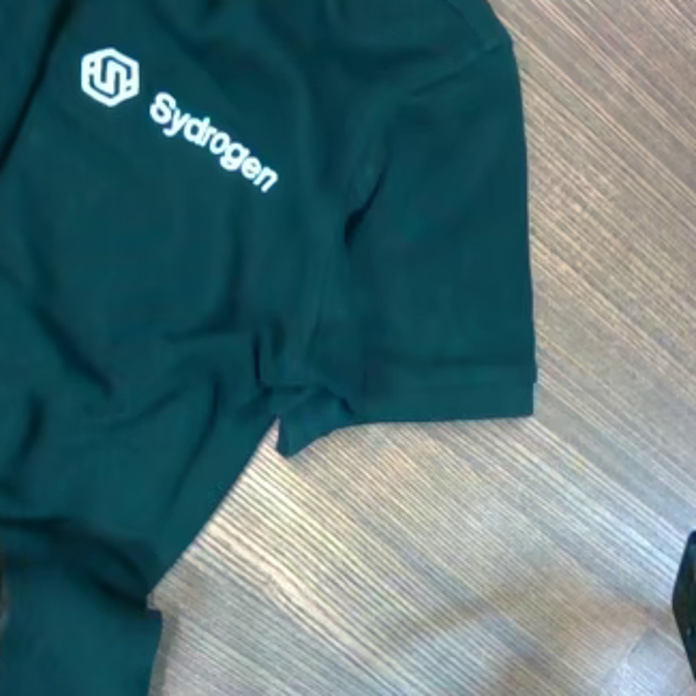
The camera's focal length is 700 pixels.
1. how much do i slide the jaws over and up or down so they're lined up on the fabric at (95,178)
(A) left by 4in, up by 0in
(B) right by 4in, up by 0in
A
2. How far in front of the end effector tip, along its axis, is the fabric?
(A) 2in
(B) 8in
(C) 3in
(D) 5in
B
